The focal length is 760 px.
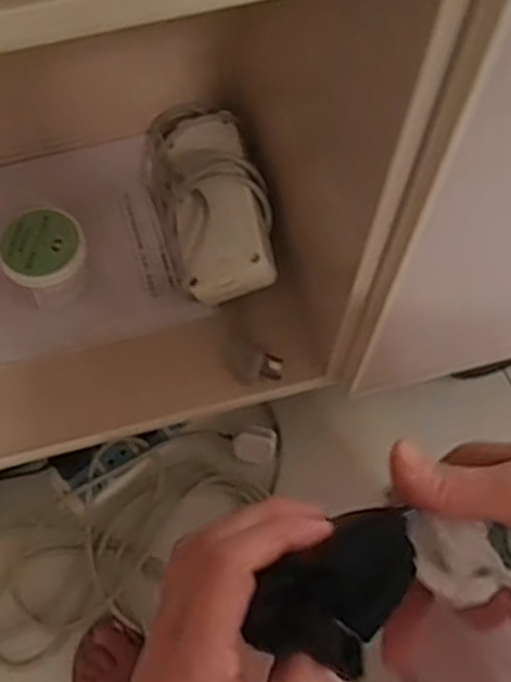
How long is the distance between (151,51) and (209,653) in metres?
0.613

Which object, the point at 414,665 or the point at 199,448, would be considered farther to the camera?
the point at 199,448

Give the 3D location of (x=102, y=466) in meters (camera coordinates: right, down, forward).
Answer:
(-0.171, 0.138, 0.851)

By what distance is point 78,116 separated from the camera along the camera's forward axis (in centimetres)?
73.9

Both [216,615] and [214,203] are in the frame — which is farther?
[214,203]

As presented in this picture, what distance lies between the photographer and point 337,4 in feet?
2.405

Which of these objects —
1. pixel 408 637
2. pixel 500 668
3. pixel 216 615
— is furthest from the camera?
pixel 408 637

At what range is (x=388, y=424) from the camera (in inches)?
36.54

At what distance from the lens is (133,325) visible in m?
0.718

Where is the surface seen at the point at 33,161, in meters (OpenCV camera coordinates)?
(-0.225, -0.182, 0.743)

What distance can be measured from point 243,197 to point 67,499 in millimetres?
390

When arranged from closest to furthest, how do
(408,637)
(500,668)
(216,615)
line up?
(216,615)
(500,668)
(408,637)

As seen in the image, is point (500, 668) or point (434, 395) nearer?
point (500, 668)

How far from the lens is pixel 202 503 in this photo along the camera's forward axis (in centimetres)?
86.7

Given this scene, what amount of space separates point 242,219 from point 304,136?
17.7 cm

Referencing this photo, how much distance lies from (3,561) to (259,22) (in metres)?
0.613

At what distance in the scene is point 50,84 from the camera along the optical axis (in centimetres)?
71.9

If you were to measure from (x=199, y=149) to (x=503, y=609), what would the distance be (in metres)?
0.509

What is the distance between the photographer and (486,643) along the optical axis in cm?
39.8

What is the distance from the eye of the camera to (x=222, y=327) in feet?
2.334

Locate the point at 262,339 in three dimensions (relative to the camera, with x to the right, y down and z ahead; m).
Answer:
(0.005, -0.002, 0.706)

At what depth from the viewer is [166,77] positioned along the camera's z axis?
74.0 cm

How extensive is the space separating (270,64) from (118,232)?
9.09 inches
